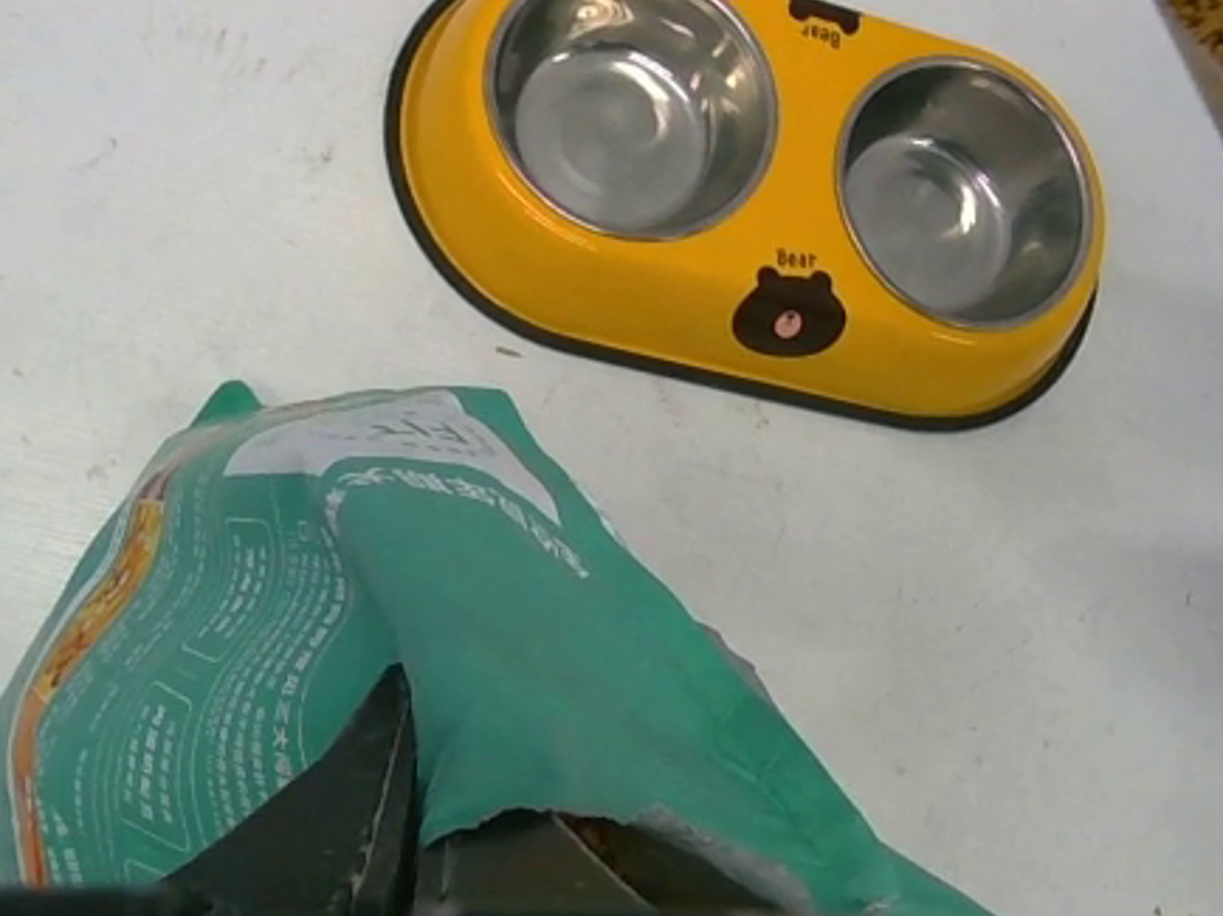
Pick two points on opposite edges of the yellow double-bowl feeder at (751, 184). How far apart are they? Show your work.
True size ~ 35.4 cm
Opposite edges: (388, 94), (1097, 271)
Apparent size = sqrt((1097 - 388)**2 + (271 - 94)**2) = 731 px
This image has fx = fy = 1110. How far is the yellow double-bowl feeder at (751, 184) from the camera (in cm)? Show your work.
Distance = focal length * true size / apparent size = 1110 * 35.4 / 731 = 53.8 cm
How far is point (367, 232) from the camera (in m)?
0.52
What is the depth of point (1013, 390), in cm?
55.7
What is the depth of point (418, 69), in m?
0.52
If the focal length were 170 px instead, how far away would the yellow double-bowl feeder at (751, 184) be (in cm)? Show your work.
Distance = focal length * true size / apparent size = 170 * 35.4 / 731 = 8.2 cm
